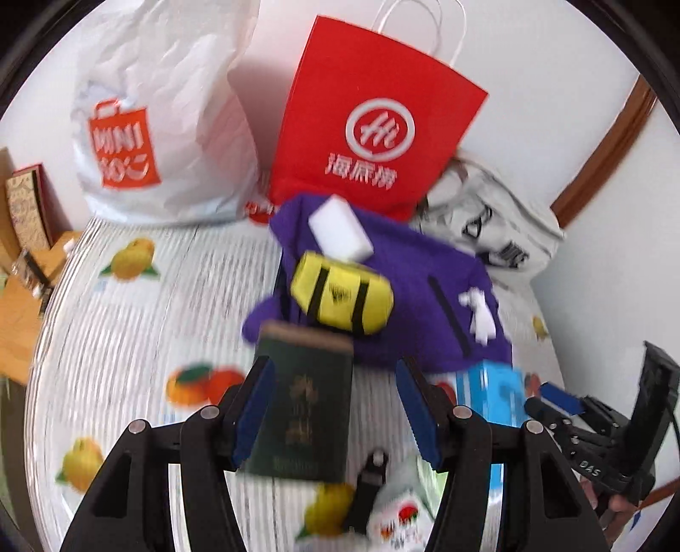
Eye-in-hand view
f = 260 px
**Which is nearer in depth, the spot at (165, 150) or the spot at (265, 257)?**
spot at (165, 150)

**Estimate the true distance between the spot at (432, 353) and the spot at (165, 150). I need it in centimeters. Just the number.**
37.3

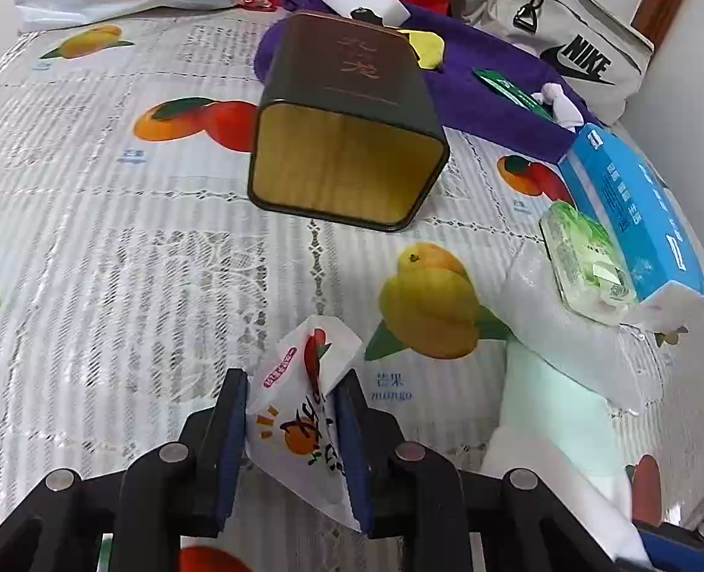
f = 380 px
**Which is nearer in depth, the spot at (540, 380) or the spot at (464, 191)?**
spot at (540, 380)

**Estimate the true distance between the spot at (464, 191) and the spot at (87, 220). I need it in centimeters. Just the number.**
21.7

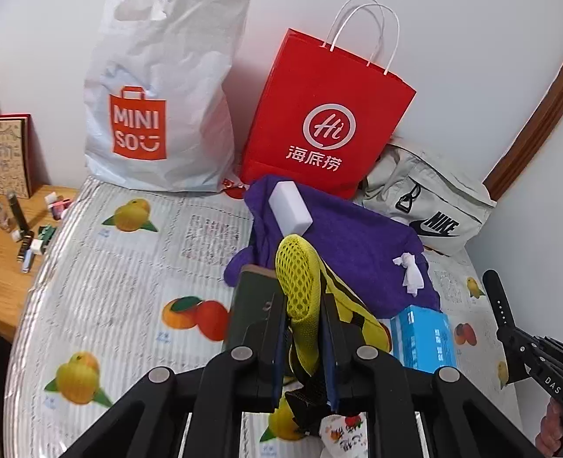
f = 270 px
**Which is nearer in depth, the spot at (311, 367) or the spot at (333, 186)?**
spot at (311, 367)

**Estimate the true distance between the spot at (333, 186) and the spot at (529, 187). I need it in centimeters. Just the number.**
63.2

